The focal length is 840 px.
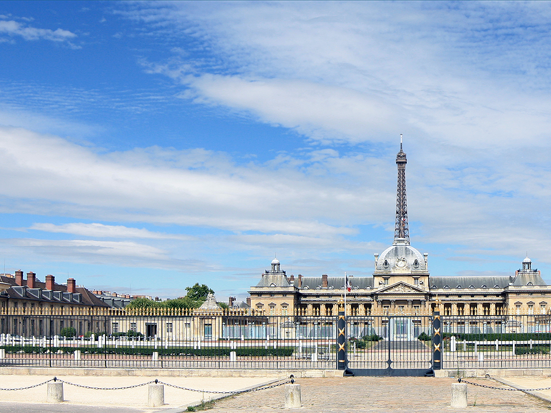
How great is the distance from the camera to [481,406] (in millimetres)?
17239

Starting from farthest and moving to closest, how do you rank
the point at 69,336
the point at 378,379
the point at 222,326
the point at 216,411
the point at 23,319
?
1. the point at 69,336
2. the point at 23,319
3. the point at 222,326
4. the point at 378,379
5. the point at 216,411

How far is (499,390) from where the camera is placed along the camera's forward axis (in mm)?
20665

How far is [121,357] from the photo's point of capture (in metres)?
36.9

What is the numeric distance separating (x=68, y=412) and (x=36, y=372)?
434 inches

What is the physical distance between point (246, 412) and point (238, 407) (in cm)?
106

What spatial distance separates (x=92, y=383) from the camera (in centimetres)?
2454

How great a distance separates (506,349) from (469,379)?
753 inches

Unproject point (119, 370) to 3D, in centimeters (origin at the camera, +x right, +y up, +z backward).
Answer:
(-475, -504, -2696)

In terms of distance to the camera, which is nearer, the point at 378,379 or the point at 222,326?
the point at 378,379

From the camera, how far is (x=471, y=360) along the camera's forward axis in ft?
97.7

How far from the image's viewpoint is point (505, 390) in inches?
820

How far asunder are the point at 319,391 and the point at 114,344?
2179cm

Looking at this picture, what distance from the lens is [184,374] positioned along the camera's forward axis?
2682 centimetres

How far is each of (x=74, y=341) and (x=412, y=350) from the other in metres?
16.2

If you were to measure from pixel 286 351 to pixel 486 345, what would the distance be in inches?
393

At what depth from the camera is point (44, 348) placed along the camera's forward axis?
36082 mm

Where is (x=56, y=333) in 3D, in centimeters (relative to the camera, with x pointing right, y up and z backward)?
(-1615, -947, -6601)

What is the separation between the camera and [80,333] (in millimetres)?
69335

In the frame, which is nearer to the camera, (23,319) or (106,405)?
(106,405)

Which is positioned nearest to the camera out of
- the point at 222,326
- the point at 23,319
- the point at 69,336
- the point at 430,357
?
the point at 222,326

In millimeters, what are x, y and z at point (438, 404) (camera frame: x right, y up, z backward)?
(3454, -4212, -17626)

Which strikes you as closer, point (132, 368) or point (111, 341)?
point (132, 368)
